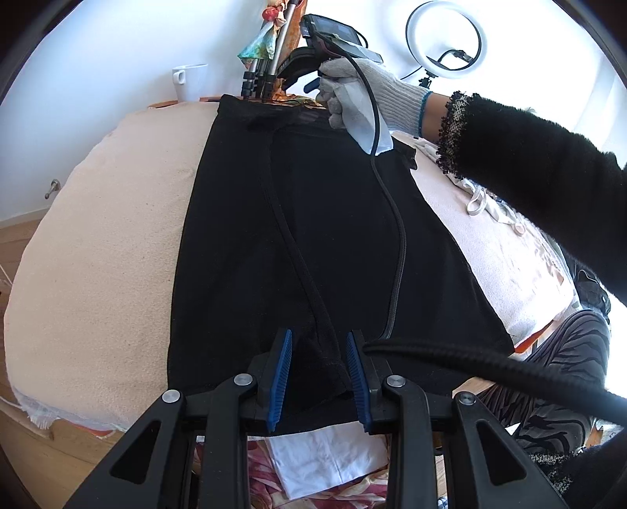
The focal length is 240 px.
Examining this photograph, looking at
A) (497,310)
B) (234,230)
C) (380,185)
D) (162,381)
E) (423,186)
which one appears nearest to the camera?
(162,381)

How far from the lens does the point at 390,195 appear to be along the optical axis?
0.277 m

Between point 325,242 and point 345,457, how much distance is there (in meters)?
0.444

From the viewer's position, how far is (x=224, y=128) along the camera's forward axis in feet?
0.961

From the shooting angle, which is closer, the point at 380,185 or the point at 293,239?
the point at 293,239

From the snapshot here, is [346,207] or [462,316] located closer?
[462,316]

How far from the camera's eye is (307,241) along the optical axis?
0.658ft

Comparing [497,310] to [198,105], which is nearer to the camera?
[497,310]

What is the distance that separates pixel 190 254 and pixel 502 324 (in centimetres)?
31.1

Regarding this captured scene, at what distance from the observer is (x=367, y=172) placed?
30.2 cm

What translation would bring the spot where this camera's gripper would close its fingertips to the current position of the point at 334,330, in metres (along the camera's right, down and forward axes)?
(0.013, 0.006, 0.029)

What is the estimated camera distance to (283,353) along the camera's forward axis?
9.4cm

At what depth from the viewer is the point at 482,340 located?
0.616 feet

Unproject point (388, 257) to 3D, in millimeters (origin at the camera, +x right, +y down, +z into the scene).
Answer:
(66, -12, 214)

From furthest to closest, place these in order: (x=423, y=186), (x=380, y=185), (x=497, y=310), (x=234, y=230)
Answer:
(x=423, y=186) → (x=380, y=185) → (x=497, y=310) → (x=234, y=230)

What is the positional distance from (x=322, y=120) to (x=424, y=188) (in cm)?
23.9

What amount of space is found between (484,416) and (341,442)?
46.5 cm

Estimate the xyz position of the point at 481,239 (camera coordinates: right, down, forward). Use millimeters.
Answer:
(262, -49, 313)

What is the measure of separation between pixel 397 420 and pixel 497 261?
35.1 cm

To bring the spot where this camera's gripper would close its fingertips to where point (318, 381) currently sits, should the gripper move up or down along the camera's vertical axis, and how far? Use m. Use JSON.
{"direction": "down", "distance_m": 0.032}

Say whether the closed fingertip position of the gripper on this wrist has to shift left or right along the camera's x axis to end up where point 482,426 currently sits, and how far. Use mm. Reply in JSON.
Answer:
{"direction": "right", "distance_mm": 51}

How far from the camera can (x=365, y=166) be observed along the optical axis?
31.2cm

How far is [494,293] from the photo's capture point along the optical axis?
0.243 m

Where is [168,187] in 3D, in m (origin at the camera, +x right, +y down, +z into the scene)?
(-0.157, -0.089, 0.210)

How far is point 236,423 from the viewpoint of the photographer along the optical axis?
5.5cm

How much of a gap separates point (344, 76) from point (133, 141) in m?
0.321

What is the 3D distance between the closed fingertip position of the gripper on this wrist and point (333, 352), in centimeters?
2.7
